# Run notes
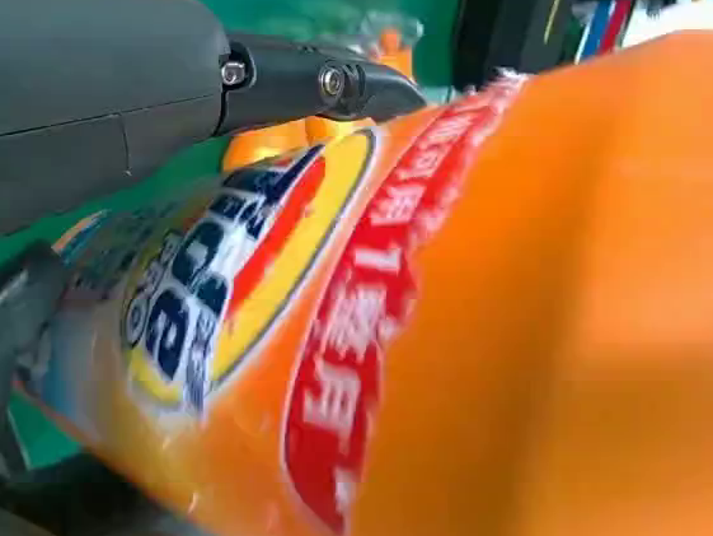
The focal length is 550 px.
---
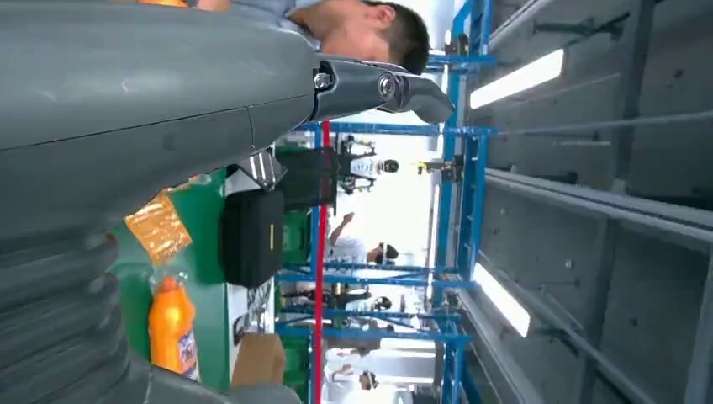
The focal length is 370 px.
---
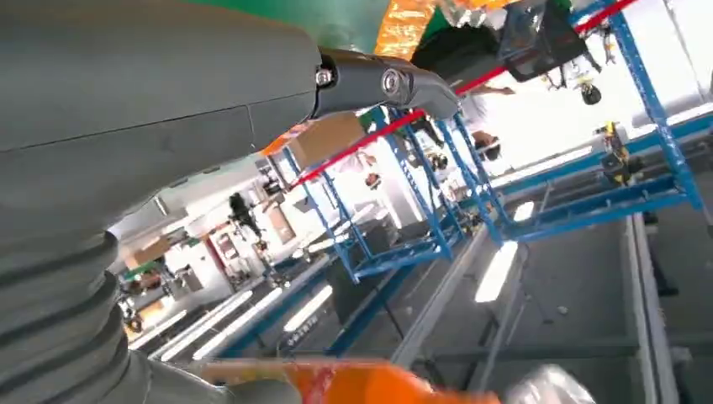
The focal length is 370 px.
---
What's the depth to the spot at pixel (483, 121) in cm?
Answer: 323.3cm
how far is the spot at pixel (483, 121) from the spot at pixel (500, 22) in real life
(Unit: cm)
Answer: 256.7cm
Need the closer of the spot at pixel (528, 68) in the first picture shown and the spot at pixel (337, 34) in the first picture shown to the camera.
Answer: the spot at pixel (337, 34) in the first picture shown
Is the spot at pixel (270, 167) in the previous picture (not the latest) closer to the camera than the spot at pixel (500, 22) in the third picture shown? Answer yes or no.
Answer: no
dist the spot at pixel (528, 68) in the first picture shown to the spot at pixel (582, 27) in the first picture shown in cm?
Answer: 192.1cm
